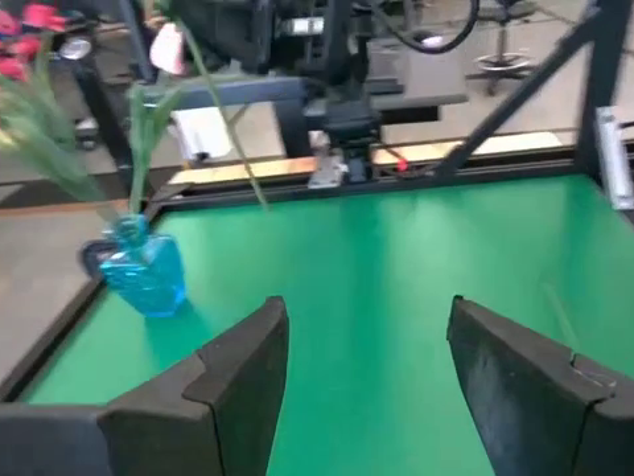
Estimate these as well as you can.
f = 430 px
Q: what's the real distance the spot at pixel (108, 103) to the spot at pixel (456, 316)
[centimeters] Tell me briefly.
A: approx 253.4 centimeters
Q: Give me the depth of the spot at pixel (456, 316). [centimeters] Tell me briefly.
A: Maybe 9.9 centimeters.
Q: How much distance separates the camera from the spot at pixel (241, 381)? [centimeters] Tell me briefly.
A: 6.8 centimeters or so.
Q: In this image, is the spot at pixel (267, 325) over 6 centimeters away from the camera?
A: Yes.
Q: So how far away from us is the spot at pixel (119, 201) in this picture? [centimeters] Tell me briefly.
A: 289.4 centimeters, roughly.
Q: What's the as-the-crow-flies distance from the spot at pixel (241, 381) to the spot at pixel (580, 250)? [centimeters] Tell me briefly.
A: Best guess: 55.9 centimeters.
